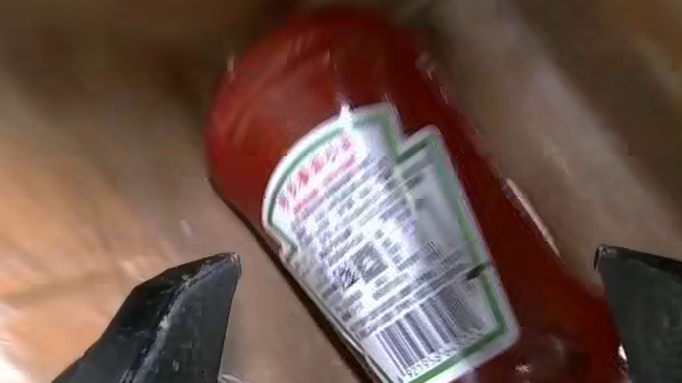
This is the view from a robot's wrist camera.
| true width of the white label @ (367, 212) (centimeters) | 4 |
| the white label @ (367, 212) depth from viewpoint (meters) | 0.11 |
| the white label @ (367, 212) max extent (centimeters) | 6 |
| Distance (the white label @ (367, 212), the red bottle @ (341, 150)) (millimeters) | 15 |
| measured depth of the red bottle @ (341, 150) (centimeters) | 11 |
